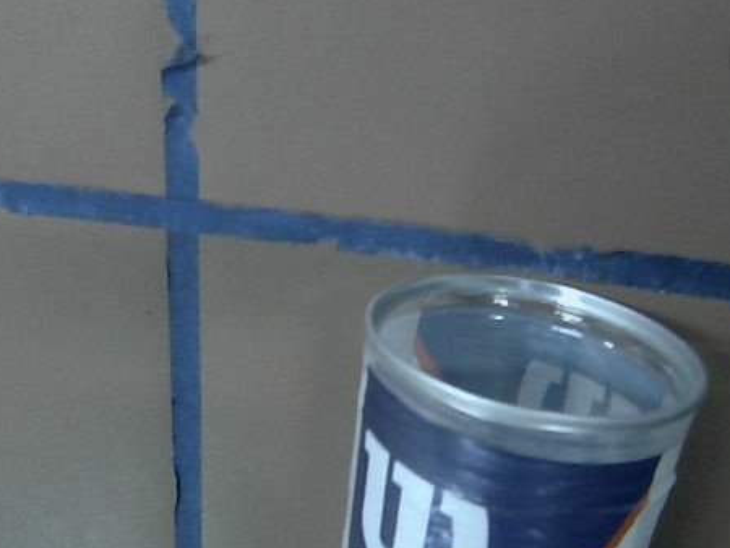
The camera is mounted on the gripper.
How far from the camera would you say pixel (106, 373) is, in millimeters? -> 243
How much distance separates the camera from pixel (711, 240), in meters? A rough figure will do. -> 0.19
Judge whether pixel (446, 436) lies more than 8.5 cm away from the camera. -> Yes
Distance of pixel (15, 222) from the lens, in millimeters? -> 232
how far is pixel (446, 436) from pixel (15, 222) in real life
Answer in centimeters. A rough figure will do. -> 15
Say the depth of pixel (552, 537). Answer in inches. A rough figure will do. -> 6
